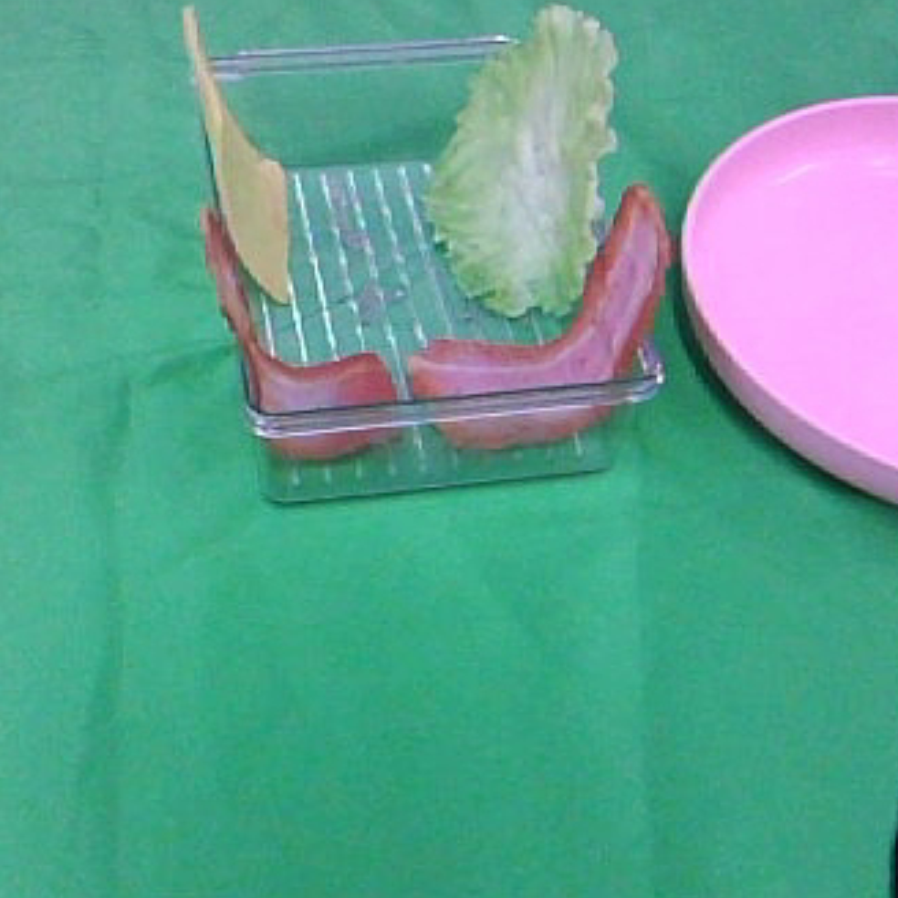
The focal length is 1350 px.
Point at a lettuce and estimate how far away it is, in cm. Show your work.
Position in the image: (513, 201)
Edge pixels: (494, 306), (554, 6)
Size in pixels = sqrt((554 - 494)^2 + (306 - 6)^2) = 306 px
Actual size ≈ 10.9 cm
Depth = focal length * actual size / size in pixels = 1350 * 10.9 / 306 = 48.1 cm
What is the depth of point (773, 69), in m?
0.616
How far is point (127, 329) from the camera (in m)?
0.495
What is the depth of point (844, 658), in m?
0.421
